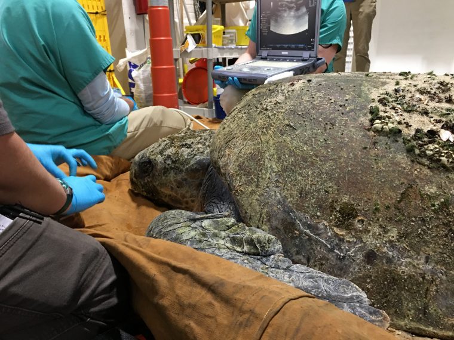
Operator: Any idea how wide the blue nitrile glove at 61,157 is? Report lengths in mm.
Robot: around 90 mm
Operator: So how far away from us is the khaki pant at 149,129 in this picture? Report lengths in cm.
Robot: around 192.7 cm
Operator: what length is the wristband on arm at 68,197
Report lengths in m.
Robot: around 0.076 m
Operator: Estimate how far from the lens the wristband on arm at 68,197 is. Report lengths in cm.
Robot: around 108.6 cm
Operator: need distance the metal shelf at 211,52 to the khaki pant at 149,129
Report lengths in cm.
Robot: around 86.9 cm
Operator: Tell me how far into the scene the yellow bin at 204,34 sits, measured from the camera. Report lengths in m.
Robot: around 2.749 m
